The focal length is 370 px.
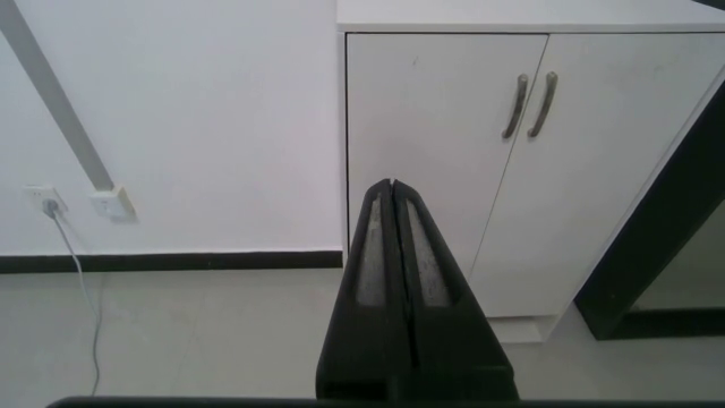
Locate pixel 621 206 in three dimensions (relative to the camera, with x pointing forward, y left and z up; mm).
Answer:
(665, -469, 3)

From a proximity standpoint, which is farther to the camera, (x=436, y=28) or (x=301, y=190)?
(x=301, y=190)

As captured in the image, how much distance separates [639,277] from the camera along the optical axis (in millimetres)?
840

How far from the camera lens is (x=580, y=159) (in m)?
0.585

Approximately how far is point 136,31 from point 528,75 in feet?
2.255

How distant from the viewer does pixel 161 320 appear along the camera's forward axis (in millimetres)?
1020

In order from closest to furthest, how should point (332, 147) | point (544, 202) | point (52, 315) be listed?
point (544, 202), point (332, 147), point (52, 315)

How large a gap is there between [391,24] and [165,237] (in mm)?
908

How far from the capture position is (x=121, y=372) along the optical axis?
0.923 meters

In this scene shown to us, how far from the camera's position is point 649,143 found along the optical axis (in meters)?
0.573

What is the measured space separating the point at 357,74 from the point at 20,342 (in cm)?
115.7

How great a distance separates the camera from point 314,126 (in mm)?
835

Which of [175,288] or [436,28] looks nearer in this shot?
[436,28]

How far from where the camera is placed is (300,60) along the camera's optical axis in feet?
2.411

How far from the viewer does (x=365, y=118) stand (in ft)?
1.635

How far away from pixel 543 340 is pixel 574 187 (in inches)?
21.53

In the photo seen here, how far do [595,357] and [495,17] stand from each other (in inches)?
37.33

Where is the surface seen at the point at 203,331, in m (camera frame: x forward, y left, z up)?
(1.001, 0.428, -0.332)

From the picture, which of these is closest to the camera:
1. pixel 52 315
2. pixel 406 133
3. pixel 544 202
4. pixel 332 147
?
pixel 406 133

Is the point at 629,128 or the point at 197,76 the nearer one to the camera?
the point at 629,128

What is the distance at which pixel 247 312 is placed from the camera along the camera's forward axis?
41.03 inches

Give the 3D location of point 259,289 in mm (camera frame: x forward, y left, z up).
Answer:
(1090, 298, -237)

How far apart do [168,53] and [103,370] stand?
78.6 cm
